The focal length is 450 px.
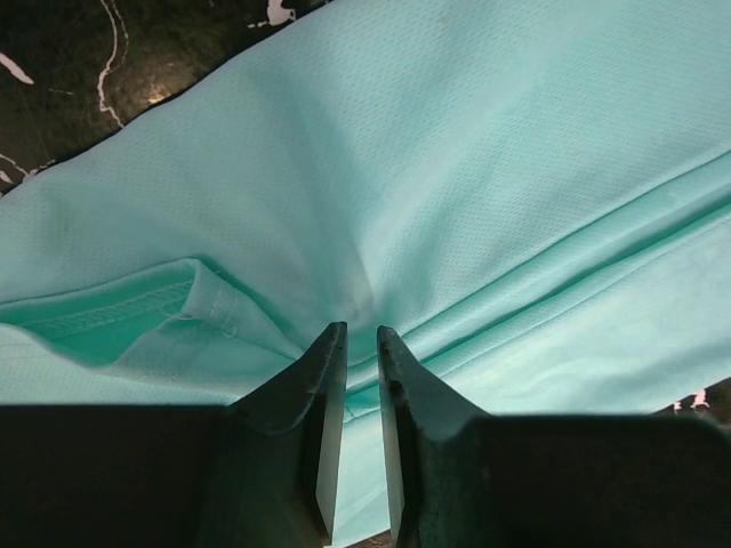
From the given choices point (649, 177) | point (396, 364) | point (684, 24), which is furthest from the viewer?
point (649, 177)

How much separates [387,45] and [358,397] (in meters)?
0.125

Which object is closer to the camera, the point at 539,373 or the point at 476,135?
the point at 476,135

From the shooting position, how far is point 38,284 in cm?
13.4

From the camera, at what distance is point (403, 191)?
0.137 m

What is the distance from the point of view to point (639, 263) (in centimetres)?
17.0

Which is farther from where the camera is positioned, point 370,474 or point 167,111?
point 370,474

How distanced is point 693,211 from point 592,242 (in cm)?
4.1

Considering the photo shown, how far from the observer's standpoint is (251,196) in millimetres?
129

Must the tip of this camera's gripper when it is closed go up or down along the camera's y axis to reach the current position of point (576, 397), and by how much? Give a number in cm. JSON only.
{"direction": "down", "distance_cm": 3.8}

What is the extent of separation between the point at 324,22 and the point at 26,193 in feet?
0.309

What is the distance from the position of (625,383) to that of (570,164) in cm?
12.8

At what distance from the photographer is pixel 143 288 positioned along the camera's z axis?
0.139 m

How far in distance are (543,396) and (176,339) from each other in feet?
0.533

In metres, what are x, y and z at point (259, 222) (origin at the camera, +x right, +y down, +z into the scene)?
(-0.032, -0.017, 0.134)

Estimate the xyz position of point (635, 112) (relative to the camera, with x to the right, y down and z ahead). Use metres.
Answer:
(0.083, -0.051, 0.136)

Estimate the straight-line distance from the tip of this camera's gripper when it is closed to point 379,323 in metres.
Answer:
0.015

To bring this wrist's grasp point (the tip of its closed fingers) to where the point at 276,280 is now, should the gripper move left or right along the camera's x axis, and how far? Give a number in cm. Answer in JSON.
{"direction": "left", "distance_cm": 2.7}

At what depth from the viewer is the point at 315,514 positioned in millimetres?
70

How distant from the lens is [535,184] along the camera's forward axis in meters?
0.142

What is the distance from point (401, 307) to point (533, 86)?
0.082 metres

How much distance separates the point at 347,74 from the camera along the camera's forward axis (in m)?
0.116

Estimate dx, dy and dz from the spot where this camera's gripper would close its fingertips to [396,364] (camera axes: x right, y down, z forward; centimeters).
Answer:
(0.9, 0.1, -4.5)

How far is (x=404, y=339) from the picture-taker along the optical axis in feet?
0.560

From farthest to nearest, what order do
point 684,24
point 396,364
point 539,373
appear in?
point 539,373, point 684,24, point 396,364

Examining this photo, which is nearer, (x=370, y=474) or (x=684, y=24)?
(x=684, y=24)

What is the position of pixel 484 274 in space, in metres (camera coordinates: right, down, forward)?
(0.042, -0.001, 0.159)
